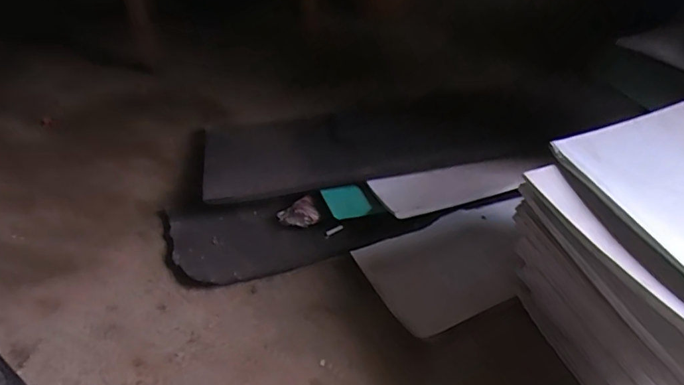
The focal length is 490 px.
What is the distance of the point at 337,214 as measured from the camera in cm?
76.5

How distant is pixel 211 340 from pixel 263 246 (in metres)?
0.158

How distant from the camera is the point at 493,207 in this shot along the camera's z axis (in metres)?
0.789

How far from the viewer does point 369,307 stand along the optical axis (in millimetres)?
680

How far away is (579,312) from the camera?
0.593 m

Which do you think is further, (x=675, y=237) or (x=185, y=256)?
(x=185, y=256)

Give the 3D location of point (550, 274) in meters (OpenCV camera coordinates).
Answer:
(0.265, 0.104, 0.619)

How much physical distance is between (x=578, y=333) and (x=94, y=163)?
84.7 centimetres

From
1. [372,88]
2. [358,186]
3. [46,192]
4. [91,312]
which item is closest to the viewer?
[91,312]

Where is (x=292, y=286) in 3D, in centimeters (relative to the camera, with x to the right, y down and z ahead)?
(-7.2, 13.7, 71.6)

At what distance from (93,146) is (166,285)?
1.283 feet

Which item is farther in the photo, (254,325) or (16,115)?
(16,115)

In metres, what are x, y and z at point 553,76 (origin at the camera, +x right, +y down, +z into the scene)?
(0.460, -0.253, 1.065)

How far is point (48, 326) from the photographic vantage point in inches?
26.73

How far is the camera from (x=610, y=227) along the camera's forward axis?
514mm

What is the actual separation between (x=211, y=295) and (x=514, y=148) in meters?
0.771

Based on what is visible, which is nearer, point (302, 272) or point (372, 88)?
point (302, 272)

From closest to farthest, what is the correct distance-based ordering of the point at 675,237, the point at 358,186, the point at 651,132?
1. the point at 675,237
2. the point at 651,132
3. the point at 358,186

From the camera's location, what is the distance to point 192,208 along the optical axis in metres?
0.760

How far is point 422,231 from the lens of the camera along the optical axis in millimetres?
768

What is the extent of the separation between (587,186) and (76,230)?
78.1 cm

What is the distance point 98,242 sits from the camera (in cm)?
80.6

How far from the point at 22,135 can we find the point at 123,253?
43.5cm
